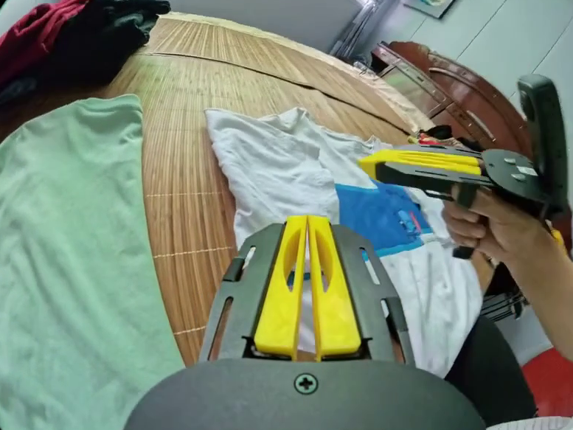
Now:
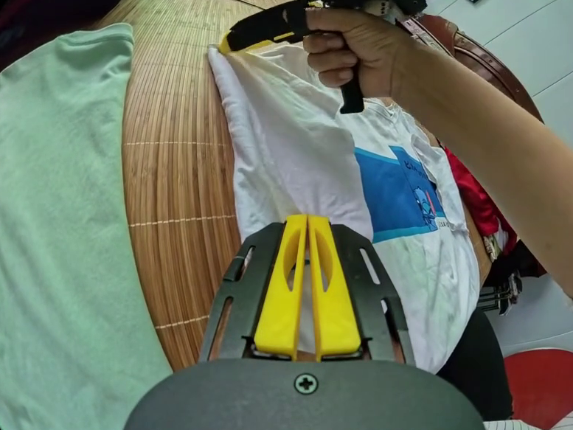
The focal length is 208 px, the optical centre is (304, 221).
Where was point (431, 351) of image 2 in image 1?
[428, 357]
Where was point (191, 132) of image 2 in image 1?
[196, 185]
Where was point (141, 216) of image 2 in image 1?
[161, 249]
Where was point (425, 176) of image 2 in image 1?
[407, 199]
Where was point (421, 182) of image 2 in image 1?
[404, 205]
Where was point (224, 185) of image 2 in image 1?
[225, 224]
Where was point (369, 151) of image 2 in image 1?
[350, 185]
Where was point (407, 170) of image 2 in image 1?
[388, 196]
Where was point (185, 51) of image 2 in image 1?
[185, 117]
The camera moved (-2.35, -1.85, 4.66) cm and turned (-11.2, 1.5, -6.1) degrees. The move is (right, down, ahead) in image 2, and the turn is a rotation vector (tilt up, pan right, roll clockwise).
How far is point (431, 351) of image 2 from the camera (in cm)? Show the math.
In image 1: (428, 357)
Lens distortion: too large to triangulate
Depth: about 25.1 cm
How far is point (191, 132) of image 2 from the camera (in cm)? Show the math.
In image 1: (196, 185)
Lens distortion: too large to triangulate
Depth: about 17.7 cm
